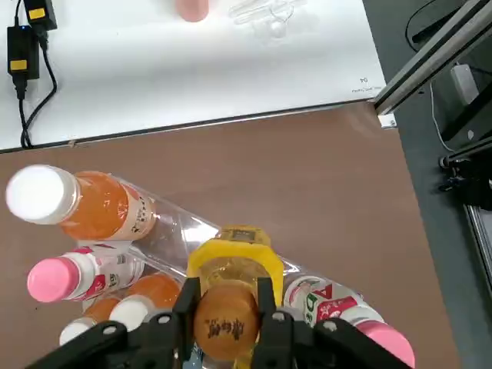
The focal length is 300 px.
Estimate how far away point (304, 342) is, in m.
0.10
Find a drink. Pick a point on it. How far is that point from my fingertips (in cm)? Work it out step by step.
Where the fingertips would meet: pixel (230, 290), depth ≈ 15.6 cm
Drink: pixel (93, 207), depth ≈ 24.0 cm
Forward = object depth - fingertip depth = 24.0 - 15.6 = 8.4 cm
Right of the fingertips ≈ -11.6 cm
Down from the fingertips ≈ -3.7 cm
Total distance = √(forward² + right² + down²) = √(8.4² + (-11.6)² + (-3.7)²) = 14.8 cm
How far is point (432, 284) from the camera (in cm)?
57.8
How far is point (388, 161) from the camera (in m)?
0.62
